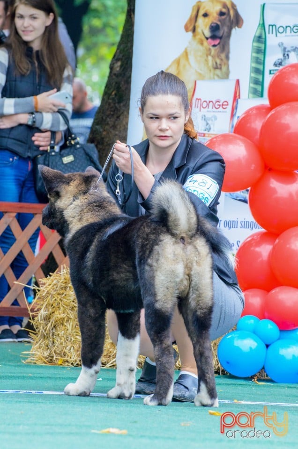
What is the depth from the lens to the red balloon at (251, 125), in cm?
1014.1
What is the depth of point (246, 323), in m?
9.609
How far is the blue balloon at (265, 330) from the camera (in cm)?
943.7
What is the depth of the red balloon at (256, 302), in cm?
988.3
